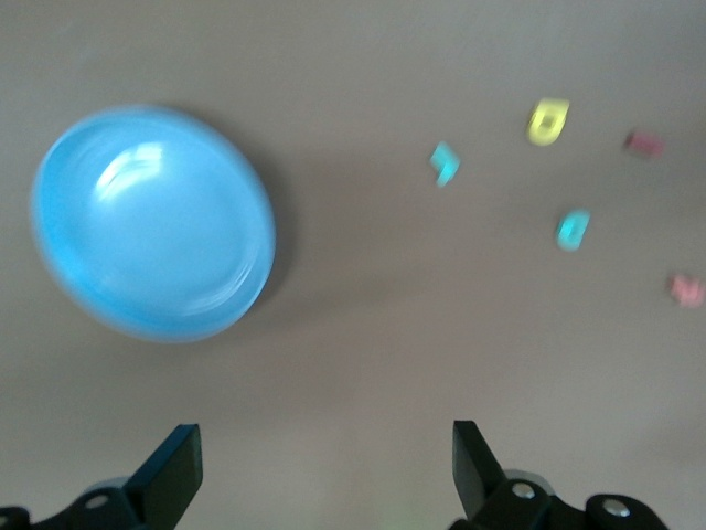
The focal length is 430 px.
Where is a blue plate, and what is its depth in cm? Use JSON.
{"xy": [152, 220], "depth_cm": 37.5}
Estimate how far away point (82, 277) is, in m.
0.38
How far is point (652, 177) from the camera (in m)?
0.36
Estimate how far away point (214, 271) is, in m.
0.39
